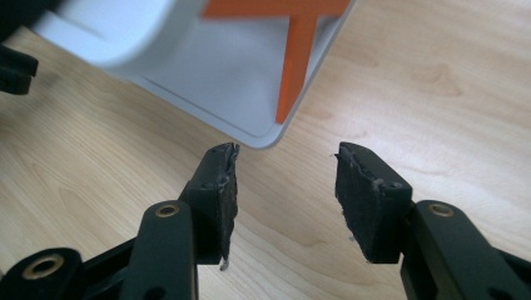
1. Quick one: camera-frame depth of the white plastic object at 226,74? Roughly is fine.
264 millimetres
